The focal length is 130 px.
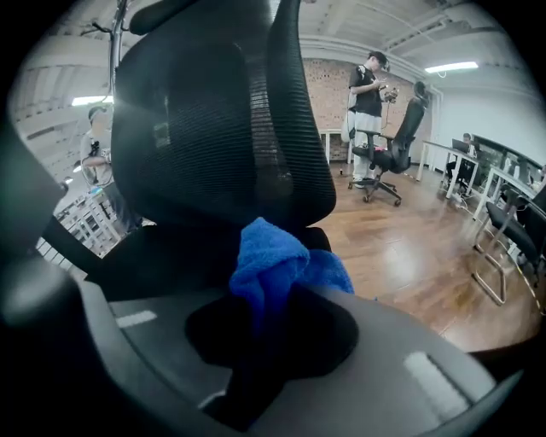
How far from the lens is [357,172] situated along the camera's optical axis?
144.3 centimetres

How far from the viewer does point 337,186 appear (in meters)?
1.530

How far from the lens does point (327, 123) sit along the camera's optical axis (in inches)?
77.35

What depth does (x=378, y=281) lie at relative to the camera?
1.818 feet

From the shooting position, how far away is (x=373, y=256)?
68.5cm

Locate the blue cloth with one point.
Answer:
(274, 255)

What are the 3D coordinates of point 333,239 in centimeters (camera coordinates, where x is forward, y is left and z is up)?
(86.0, -40.9, -15.8)

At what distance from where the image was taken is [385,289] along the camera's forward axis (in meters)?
0.505

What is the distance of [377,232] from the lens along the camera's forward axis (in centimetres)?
83.3

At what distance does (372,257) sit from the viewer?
68.2cm

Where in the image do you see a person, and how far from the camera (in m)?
(368, 119), 1.000 m

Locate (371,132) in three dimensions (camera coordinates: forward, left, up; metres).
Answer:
(0.884, -0.874, 0.768)
